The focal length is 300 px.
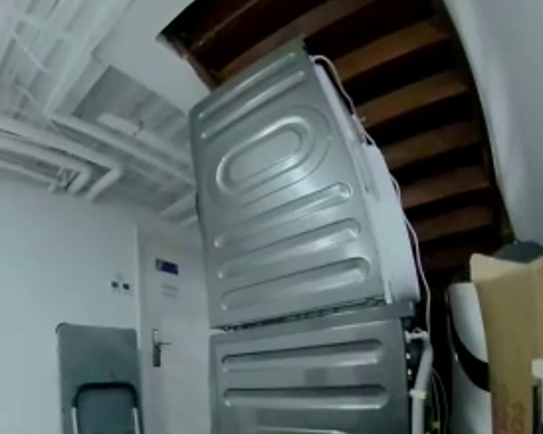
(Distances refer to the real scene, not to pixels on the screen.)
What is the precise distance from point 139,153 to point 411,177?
1.841 meters

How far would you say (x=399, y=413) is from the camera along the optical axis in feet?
1.795

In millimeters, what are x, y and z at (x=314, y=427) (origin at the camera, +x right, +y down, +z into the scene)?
(130, 452, 594)

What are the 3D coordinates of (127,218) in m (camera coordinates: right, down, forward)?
(-1.294, -0.041, 2.627)

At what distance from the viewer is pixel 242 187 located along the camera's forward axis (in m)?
0.926

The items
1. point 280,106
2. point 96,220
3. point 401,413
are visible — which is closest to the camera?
point 401,413

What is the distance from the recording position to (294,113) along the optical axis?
36.60 inches

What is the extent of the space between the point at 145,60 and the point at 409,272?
1623mm

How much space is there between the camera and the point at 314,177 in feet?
2.736

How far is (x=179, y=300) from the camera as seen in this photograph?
2.792 meters

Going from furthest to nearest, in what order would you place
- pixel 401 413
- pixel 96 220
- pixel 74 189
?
1. pixel 96 220
2. pixel 74 189
3. pixel 401 413

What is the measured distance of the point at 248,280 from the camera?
811mm

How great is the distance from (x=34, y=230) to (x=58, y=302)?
0.573 m

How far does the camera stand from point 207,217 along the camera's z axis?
37.60 inches

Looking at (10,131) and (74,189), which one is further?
(74,189)

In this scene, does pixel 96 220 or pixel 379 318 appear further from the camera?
pixel 96 220

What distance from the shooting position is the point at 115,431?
1.391m

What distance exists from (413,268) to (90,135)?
209.7 cm

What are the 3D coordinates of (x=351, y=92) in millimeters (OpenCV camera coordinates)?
(468, -706, 1848)

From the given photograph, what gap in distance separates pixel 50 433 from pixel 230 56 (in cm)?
255.9

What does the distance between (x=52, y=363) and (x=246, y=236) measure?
1624 mm

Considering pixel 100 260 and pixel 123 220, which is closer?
pixel 100 260

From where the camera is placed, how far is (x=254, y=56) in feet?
5.775
